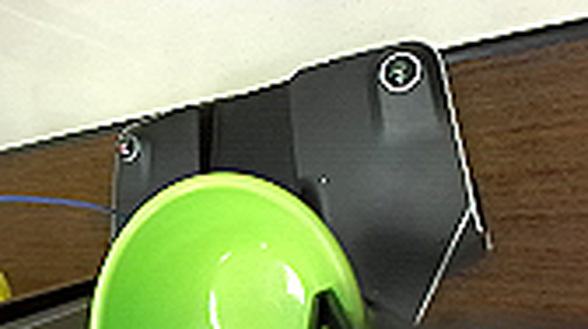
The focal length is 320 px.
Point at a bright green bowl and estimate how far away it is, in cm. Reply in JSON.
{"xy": [229, 264], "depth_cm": 18.9}
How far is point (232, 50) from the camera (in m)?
0.860
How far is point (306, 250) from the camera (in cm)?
18.1
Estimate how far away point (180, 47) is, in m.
0.931
